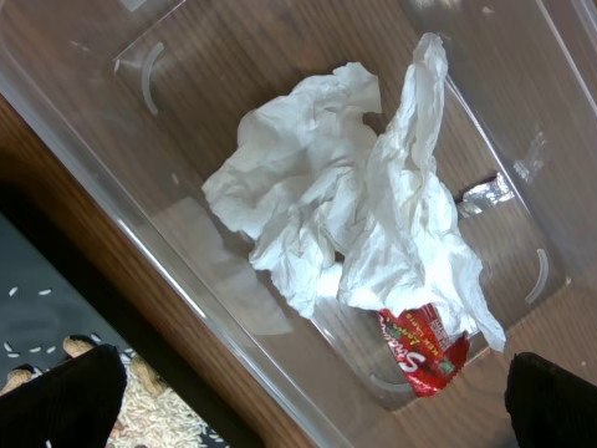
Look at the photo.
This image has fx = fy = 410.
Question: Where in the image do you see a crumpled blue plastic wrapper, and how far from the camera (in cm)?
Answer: This image doesn't seem to have a crumpled blue plastic wrapper in it.

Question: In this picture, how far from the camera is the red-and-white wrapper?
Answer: Approximately 21.5 centimetres.

